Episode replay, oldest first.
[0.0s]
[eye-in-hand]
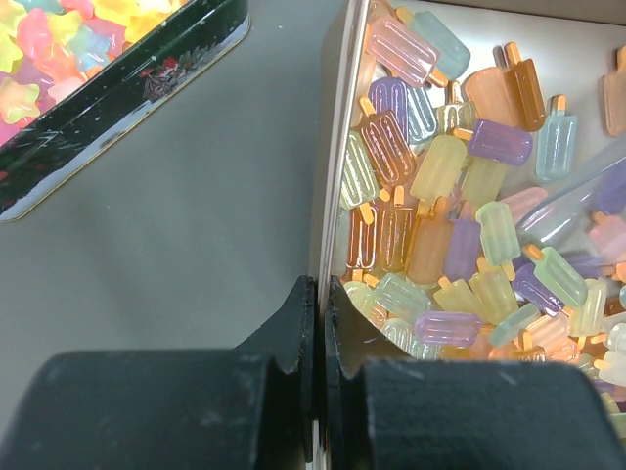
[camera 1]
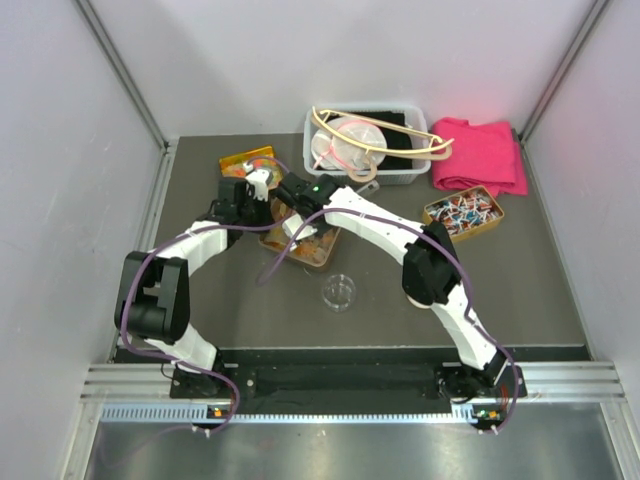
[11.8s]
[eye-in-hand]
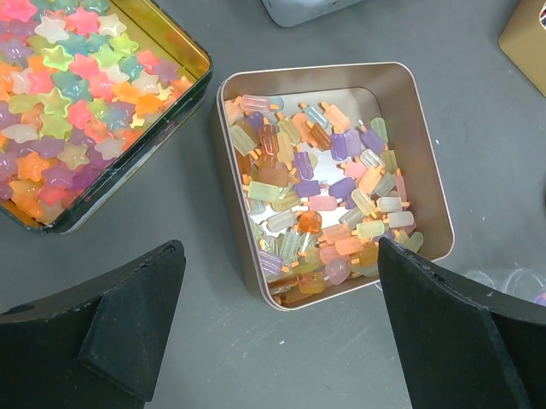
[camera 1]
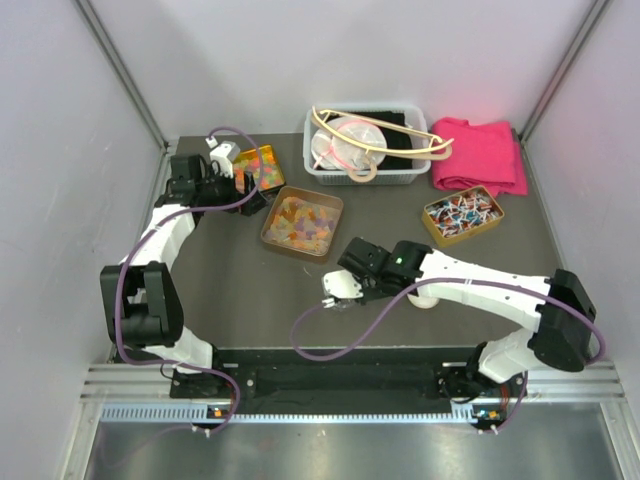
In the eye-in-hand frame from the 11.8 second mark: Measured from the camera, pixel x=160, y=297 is 0.121 m away.
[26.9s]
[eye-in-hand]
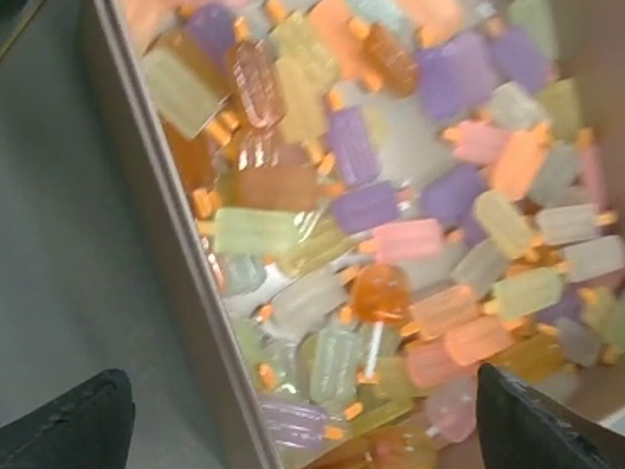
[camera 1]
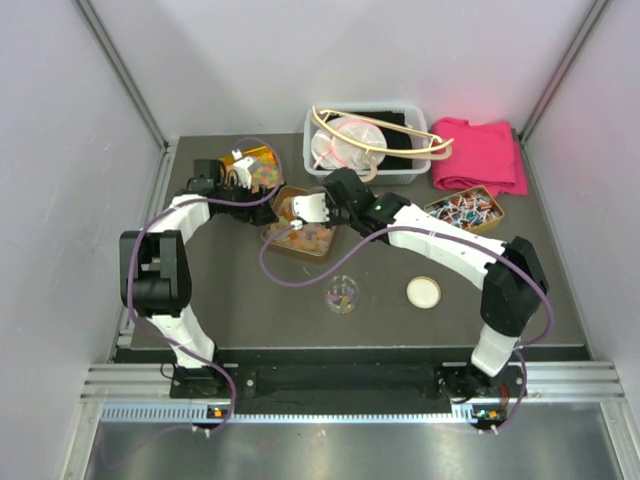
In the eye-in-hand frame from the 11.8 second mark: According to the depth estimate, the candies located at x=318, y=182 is 0.319 m from the camera.
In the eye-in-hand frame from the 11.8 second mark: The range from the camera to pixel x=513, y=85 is 0.431 m.
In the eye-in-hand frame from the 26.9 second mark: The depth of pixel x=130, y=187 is 0.208 m.
